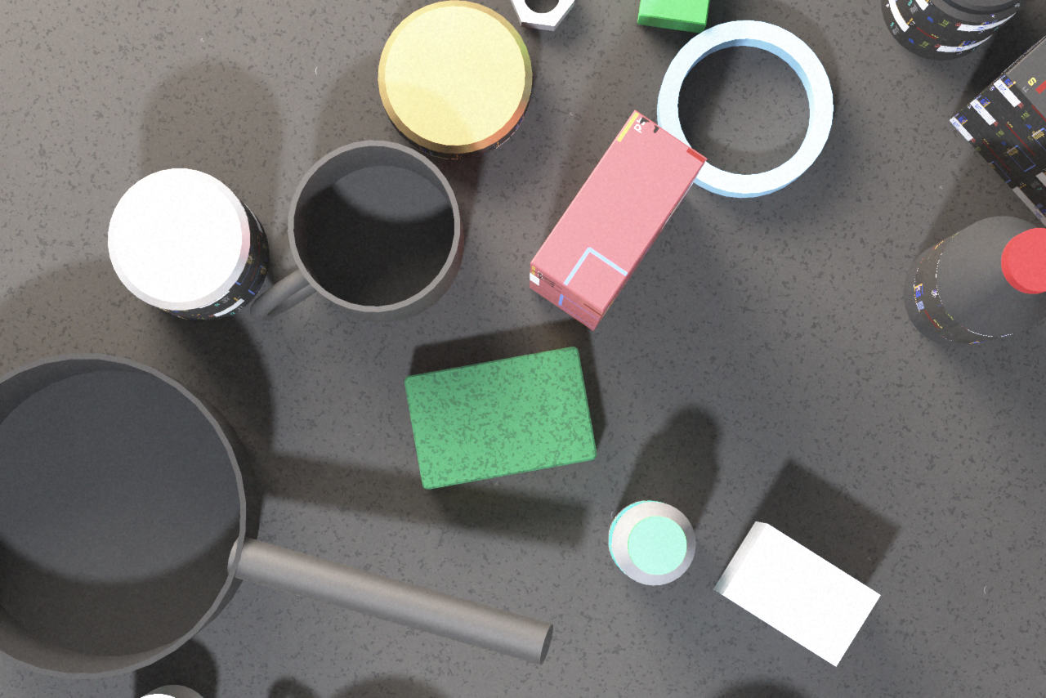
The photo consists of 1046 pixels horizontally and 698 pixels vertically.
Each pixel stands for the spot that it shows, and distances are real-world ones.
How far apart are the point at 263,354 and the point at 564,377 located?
17.2 cm

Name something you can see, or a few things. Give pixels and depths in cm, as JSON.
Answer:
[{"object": "bottle", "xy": [651, 542], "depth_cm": 132.4}, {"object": "block", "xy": [797, 592], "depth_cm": 136.4}]

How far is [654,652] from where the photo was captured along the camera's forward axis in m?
1.430

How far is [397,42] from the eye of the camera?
1.411m

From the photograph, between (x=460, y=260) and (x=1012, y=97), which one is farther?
(x=460, y=260)

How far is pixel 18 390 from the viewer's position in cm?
139.3

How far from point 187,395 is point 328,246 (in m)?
0.142

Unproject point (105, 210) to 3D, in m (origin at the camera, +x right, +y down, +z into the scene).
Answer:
(-0.234, -0.078, 1.442)

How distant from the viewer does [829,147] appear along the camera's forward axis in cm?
144.4

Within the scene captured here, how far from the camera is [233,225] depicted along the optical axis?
1.331 m

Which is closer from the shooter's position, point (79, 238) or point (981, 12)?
point (981, 12)

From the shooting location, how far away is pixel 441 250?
1437 millimetres

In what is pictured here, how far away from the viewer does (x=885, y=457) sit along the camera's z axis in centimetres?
143.5

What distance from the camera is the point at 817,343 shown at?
4.719 feet

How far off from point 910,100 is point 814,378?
0.544 ft

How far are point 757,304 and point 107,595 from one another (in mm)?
397

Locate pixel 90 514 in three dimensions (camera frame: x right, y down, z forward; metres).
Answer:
(-0.241, 0.092, 1.430)
